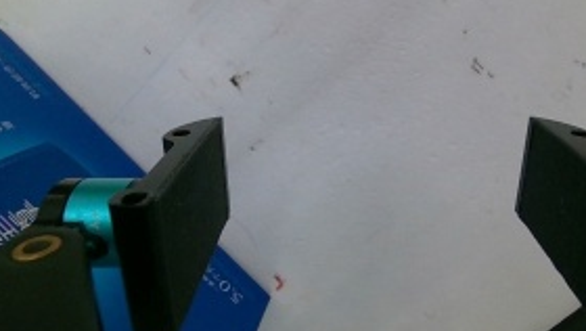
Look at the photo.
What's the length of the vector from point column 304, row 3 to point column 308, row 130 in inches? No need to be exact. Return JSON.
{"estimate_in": 3}
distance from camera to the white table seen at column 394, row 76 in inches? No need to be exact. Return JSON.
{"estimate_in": 10}
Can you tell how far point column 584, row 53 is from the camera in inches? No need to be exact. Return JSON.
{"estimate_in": 10}
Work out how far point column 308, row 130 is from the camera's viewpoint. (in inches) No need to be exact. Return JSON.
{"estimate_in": 11}
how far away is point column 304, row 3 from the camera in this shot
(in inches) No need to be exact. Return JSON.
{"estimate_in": 10}
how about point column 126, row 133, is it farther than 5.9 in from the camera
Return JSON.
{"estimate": true}
